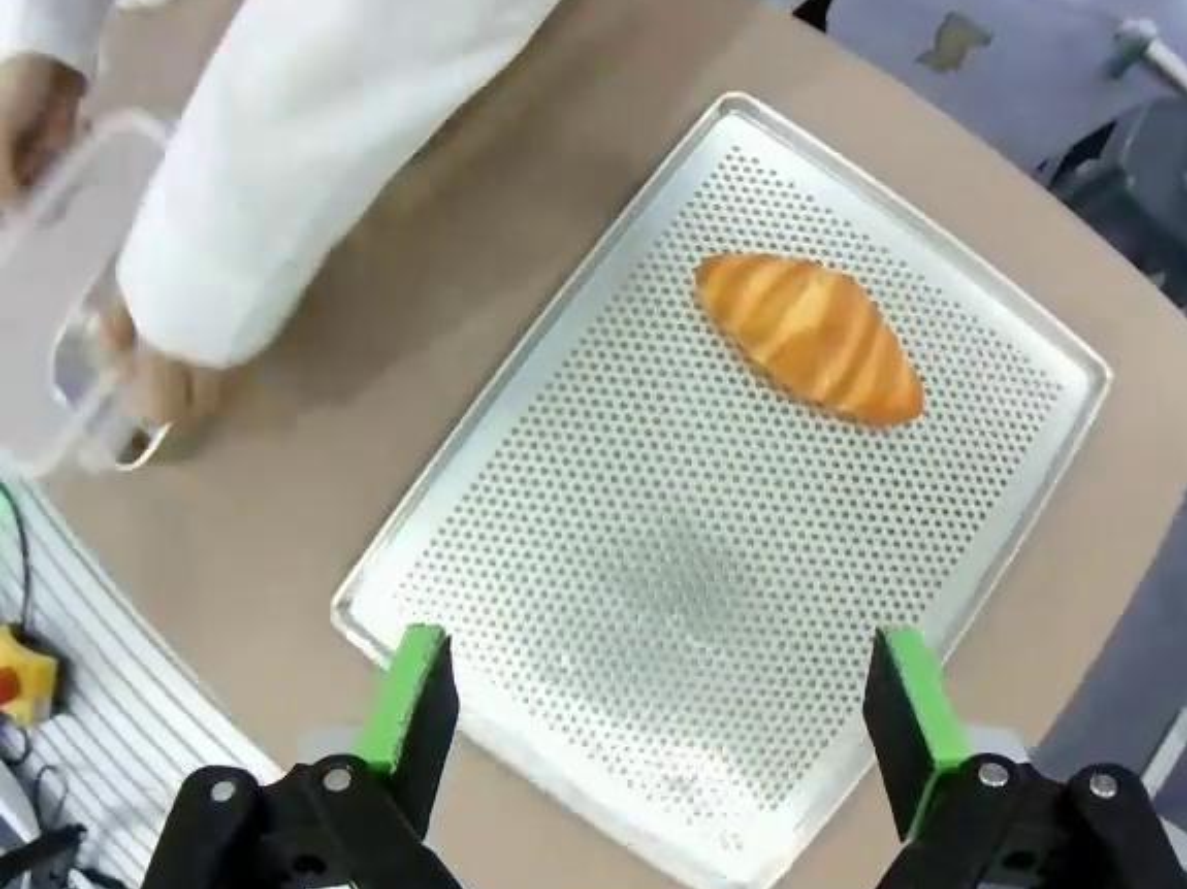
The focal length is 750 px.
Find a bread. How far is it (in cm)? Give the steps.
Location: (806, 335)
Opposite edges: (735, 254), (904, 424)
Apparent size = √((904 − 735)² + (424 − 254)²) = 240 px
Actual size ≈ 13.3 cm
Distance = focal length × actual size ÷ apparent size = 750 × 13.3 ÷ 240 = 41.6 cm
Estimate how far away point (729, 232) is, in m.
0.439
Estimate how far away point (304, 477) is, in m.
0.425
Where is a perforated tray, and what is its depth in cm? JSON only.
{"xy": [682, 582], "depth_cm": 41.5}
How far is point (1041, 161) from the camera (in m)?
1.396
